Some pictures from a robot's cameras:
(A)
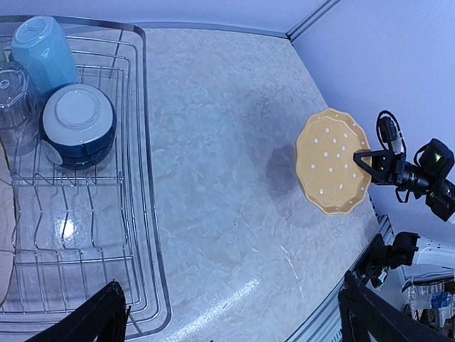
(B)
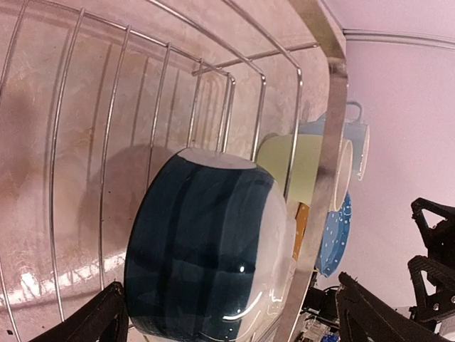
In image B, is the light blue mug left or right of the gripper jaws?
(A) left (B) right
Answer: B
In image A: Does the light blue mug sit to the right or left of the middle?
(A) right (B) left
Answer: B
